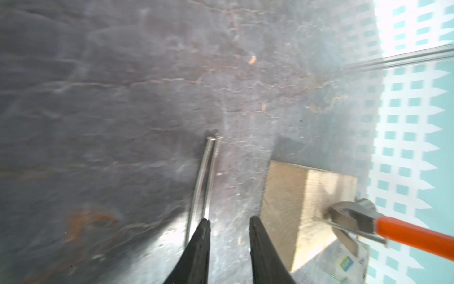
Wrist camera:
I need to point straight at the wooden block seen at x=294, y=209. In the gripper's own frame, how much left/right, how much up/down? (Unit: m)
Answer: 0.055m to the right / 0.022m down
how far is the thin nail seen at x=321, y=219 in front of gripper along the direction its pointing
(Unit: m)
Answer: 0.041m
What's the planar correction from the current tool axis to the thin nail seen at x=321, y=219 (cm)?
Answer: 8.9cm to the right / 4.7cm down
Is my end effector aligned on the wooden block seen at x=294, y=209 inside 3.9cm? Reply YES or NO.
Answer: NO
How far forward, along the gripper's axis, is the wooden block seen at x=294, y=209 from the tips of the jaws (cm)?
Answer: 3.1cm
